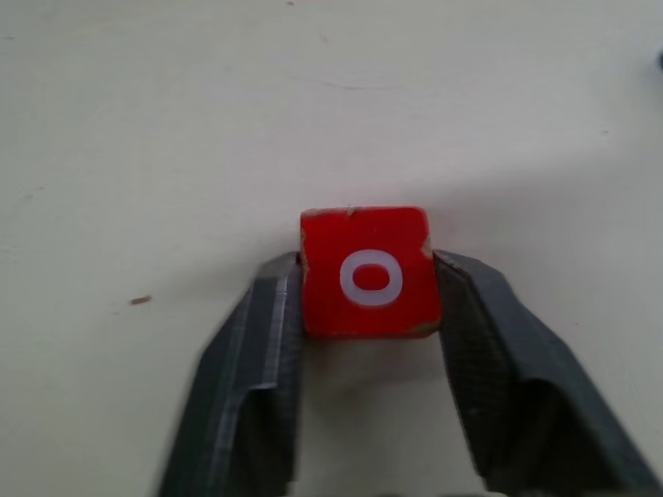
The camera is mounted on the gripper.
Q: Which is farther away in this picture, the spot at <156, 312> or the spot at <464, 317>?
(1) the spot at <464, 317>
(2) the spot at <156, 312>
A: (2) the spot at <156, 312>
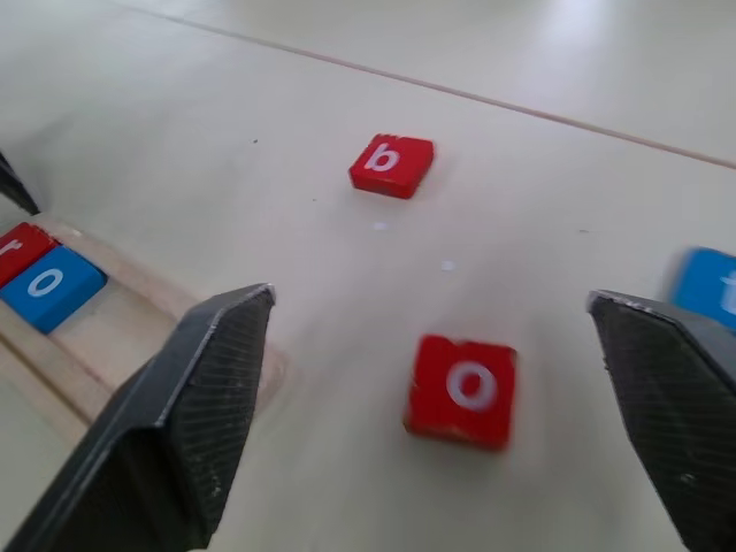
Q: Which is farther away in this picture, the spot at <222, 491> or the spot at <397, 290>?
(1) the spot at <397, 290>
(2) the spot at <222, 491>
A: (1) the spot at <397, 290>
